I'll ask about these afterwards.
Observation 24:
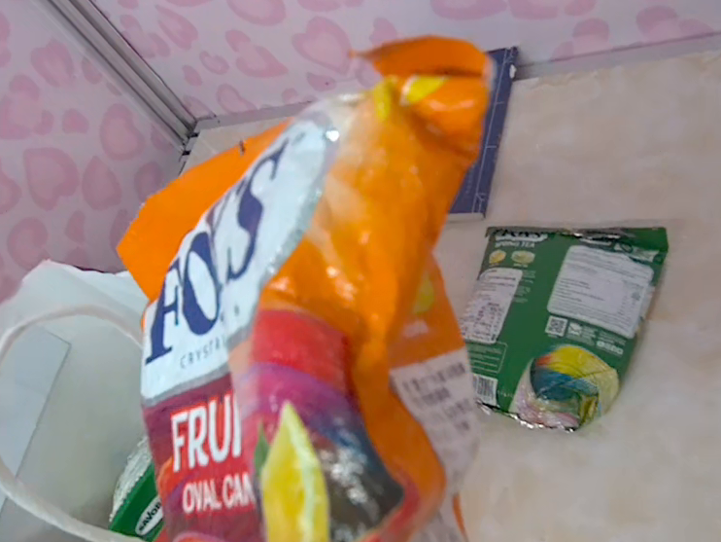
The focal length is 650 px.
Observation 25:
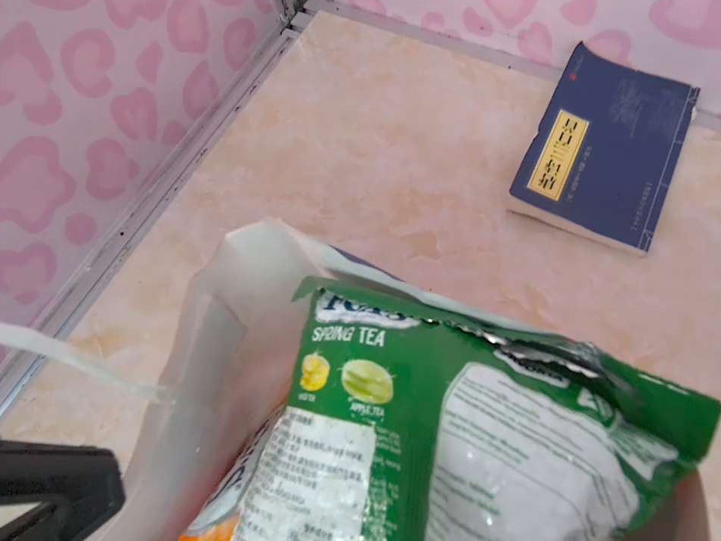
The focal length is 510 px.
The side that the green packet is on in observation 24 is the right.
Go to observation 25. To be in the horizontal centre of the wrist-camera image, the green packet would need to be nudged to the left.
